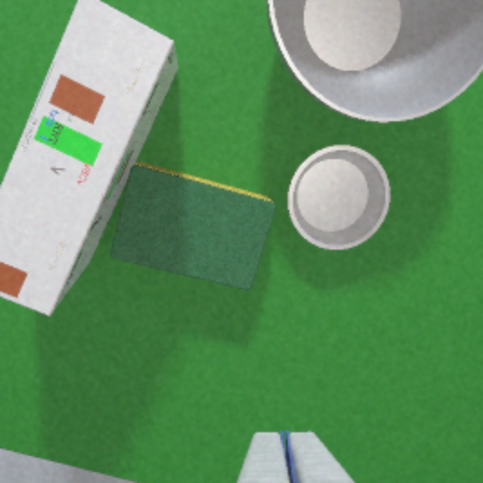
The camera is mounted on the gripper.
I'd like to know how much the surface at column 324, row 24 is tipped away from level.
Approx. 0 degrees
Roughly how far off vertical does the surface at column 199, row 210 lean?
Approx. 90 degrees
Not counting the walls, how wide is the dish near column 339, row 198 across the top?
Approx. 65 mm
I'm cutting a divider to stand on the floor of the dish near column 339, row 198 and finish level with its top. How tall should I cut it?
Approx. 16 mm
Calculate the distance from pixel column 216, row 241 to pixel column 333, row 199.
Approx. 92 mm
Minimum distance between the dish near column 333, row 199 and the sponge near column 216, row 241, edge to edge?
Approx. 10 mm
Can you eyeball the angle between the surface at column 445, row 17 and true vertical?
Approx. 32 degrees
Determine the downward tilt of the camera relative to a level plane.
Approx. 76 degrees
